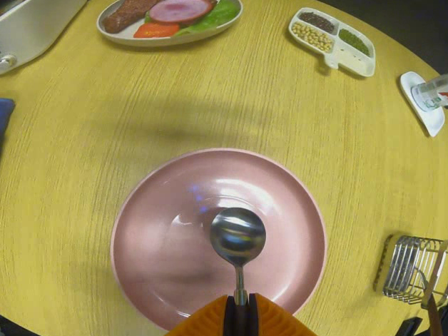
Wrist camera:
<question>Guess how far the pink plate near (x=161, y=255) is from the lens. Spell it out.</question>
<answer>Twenty centimetres.</answer>
<question>Using depth, how far is the pink plate near (x=161, y=255) from pixel (x=370, y=195)? Spell it out.</question>
<answer>Twenty-seven centimetres.</answer>
<question>Depth estimate for pixel (x=71, y=266), please. Spell it out.</question>
<answer>Nineteen centimetres.</answer>
<question>Report the depth value at pixel (x=72, y=310). Spell it out.</question>
<answer>Seventeen centimetres.</answer>
<question>how far away is pixel (x=182, y=213) from the camera in this shot
Spell it out.</question>
<answer>Twenty-one centimetres.</answer>
<question>Estimate how far pixel (x=434, y=175) lies from pixel (x=71, y=266) in the physical scene. Spell it out.</question>
<answer>Fifty-nine centimetres.</answer>
<question>depth from camera for pixel (x=135, y=54)
Spell it out.</question>
<answer>Twenty-five centimetres.</answer>
<question>Please compute the straight-line distance between pixel (x=135, y=54) and pixel (x=72, y=310). Spell it out.</question>
<answer>Thirty-seven centimetres.</answer>
